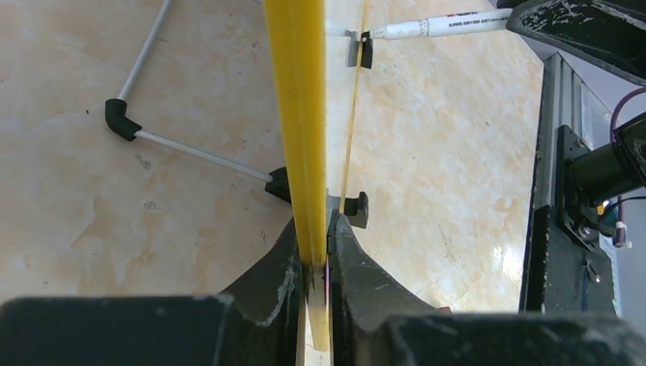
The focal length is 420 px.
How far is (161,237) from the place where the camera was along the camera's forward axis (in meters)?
0.22

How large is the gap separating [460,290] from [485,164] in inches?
6.34

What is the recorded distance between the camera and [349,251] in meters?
0.11

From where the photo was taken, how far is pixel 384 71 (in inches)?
15.90

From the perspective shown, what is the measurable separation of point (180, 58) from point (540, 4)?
211 mm

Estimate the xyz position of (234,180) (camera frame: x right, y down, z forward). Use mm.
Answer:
(-55, -2, 259)

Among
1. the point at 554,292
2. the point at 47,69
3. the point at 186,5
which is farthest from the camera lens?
the point at 554,292

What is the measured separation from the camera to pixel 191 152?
0.25 meters

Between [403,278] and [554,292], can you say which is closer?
[403,278]

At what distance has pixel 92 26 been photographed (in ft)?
0.80

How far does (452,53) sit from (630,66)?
1.019ft

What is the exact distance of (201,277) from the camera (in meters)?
0.22

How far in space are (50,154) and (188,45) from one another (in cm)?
11.8

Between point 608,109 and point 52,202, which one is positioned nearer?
point 52,202

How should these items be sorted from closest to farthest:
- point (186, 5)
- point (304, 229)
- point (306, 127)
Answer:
point (306, 127) < point (304, 229) < point (186, 5)

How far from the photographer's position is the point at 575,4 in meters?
0.19

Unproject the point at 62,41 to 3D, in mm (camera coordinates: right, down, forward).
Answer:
(-148, -80, 230)

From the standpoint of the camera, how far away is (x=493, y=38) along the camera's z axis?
0.60 meters

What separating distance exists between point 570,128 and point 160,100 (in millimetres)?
563

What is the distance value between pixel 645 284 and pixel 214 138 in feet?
1.91

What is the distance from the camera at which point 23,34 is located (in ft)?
0.72

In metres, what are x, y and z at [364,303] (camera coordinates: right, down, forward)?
(0.008, 0.023, 0.080)

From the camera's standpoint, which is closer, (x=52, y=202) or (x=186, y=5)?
(x=52, y=202)
